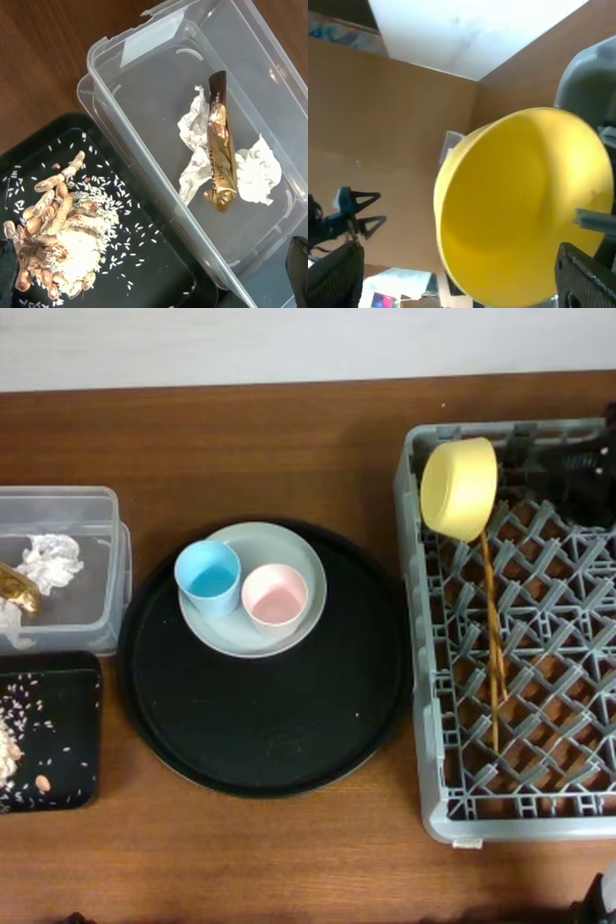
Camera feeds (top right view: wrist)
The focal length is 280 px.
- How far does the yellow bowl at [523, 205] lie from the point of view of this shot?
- ~20.3 centimeters
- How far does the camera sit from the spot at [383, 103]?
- ~104.4 centimeters
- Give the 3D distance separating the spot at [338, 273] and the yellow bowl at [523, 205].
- ~15.0 centimeters
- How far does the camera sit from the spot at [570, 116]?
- ~16.4 centimeters
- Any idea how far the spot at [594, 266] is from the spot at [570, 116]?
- ~10.8 centimeters
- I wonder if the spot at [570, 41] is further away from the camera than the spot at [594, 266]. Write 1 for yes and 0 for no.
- 1
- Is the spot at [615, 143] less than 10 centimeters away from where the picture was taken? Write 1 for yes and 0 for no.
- 0
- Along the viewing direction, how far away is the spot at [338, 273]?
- ~7.5 centimeters
